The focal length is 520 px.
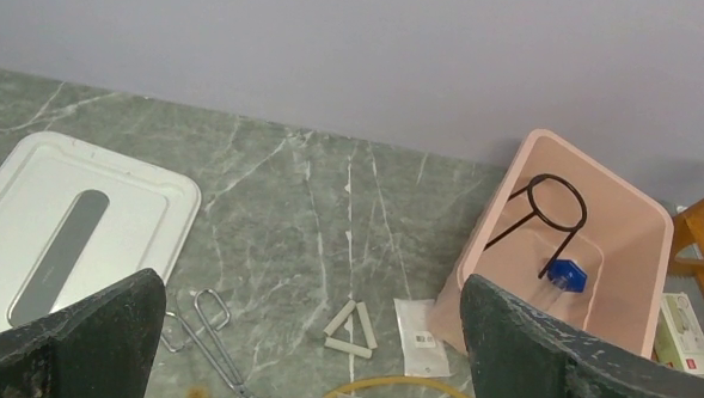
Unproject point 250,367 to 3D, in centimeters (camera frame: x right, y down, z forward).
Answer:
(-10.8, 17.9, 53.7)

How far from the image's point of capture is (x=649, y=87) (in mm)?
702

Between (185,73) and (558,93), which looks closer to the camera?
(185,73)

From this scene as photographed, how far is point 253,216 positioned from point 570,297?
0.44 metres

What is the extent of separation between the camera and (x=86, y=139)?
0.62 m

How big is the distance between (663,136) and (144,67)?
2.435 ft

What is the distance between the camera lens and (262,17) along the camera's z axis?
59.7 cm

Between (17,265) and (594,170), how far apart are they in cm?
67.4

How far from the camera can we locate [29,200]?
54.4 cm

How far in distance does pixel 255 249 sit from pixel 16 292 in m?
0.25

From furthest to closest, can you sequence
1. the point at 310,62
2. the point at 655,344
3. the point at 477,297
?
the point at 655,344
the point at 310,62
the point at 477,297

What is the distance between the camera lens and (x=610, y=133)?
0.77 meters

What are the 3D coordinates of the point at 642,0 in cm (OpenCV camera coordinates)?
(32.4, -22.1, 59.3)

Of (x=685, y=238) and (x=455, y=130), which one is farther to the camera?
(x=455, y=130)

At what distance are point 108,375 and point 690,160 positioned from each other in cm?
93.4

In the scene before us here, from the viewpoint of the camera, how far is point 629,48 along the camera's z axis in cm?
64.7

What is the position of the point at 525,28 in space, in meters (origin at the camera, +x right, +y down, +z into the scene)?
(0.202, -0.200, 0.618)

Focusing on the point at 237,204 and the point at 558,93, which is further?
the point at 558,93

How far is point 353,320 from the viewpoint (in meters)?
0.60

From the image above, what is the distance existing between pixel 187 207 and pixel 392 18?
0.33m

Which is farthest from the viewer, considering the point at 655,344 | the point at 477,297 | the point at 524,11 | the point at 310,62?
the point at 655,344

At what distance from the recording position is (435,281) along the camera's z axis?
67.1 cm

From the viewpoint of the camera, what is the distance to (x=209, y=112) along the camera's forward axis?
702 millimetres
